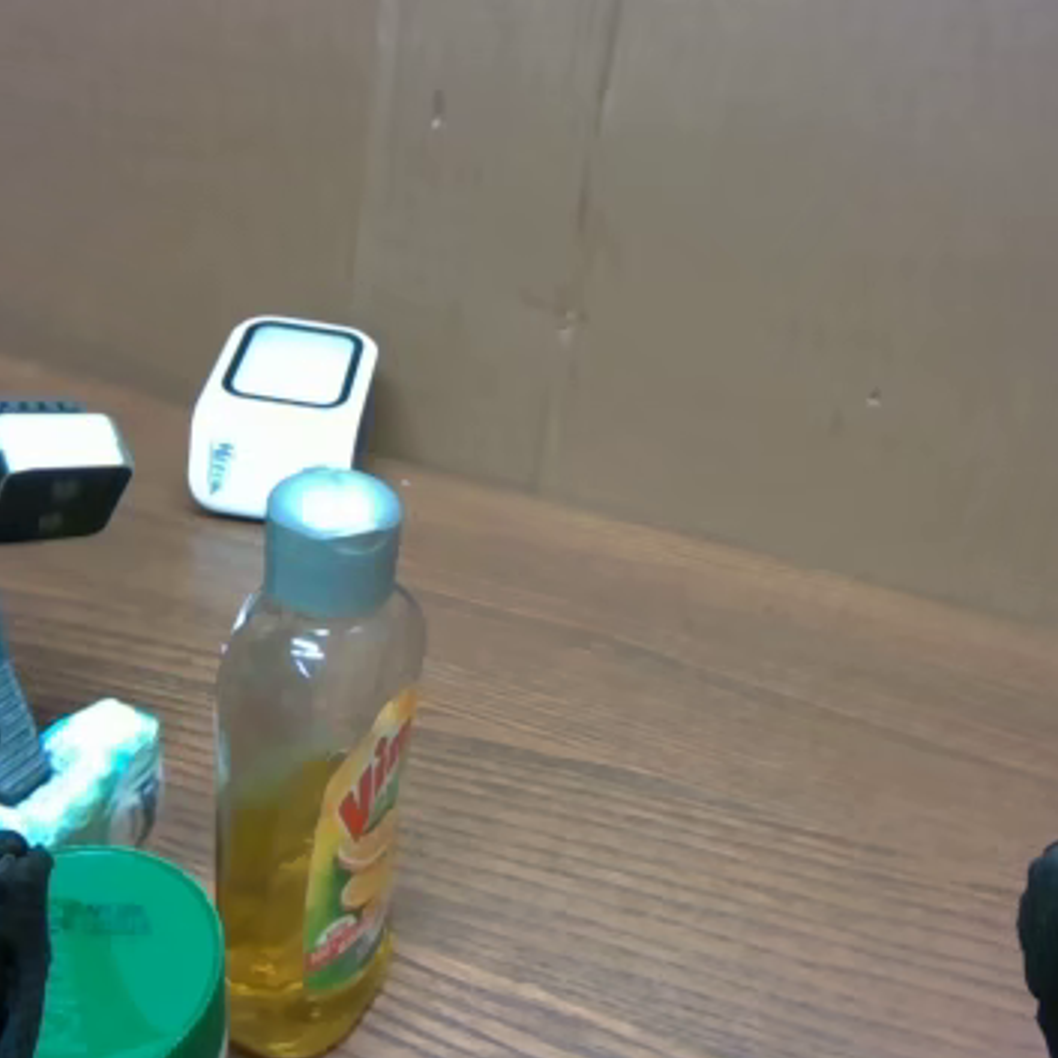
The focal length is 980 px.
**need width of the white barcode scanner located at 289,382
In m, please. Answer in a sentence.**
The white barcode scanner located at 289,382 has a width of 0.090 meters.

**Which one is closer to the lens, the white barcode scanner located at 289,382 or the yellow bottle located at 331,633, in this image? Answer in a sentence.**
Depth-wise, of the white barcode scanner located at 289,382 and the yellow bottle located at 331,633, the nearer is the yellow bottle.

